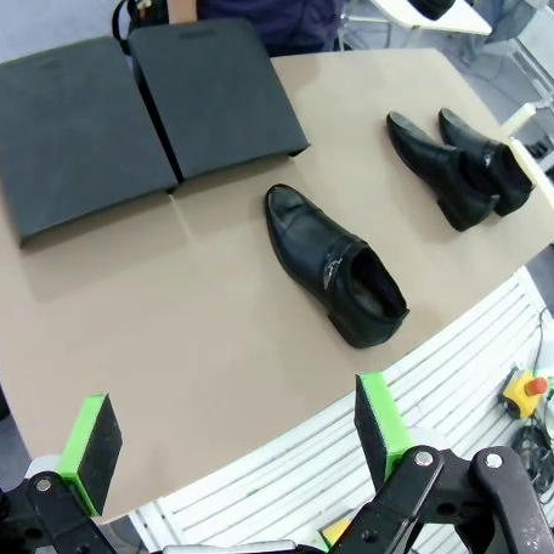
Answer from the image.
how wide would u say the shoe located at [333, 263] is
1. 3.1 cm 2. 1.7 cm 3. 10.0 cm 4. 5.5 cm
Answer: 3. 10.0 cm
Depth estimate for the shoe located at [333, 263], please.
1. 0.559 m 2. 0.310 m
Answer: 1. 0.559 m
